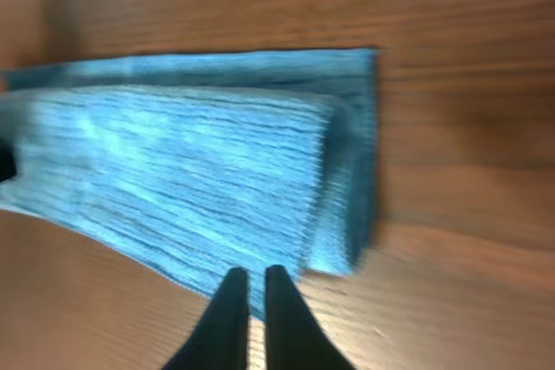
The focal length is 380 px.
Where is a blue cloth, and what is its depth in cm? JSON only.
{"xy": [196, 156], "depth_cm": 18.4}
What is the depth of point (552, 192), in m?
0.137
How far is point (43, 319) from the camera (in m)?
0.286
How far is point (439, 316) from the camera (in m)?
0.153
